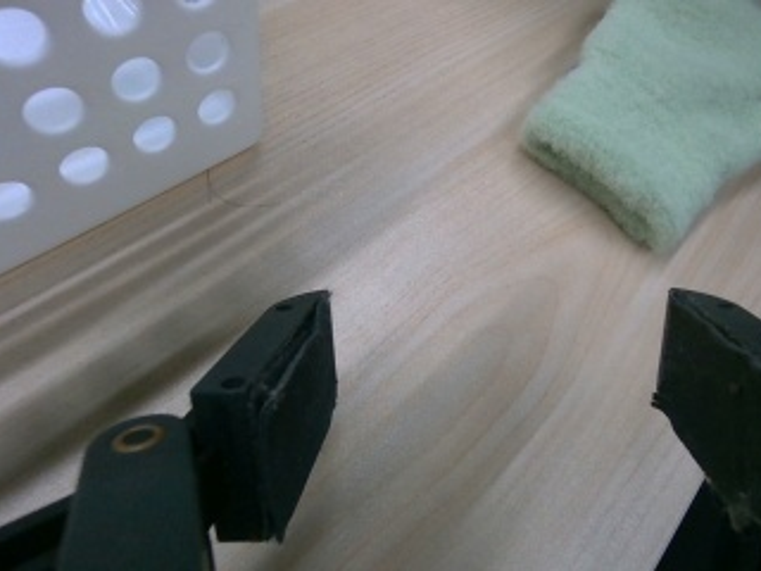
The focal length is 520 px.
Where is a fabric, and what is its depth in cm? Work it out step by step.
Position in the image: (667, 113)
Edge pixels: (590, 35), (750, 165)
Apparent span = sqrt((750 - 590)^2 + (165 - 35)^2) = 206 px
Physical span: about 6.9 cm
Distance = focal length * physical span / apparent span = 520 * 6.9 / 206 = 17.4 cm
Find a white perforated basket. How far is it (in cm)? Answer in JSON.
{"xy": [108, 86], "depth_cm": 9.4}
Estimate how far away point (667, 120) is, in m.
0.16
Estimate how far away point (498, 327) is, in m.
0.14
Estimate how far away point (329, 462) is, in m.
0.11
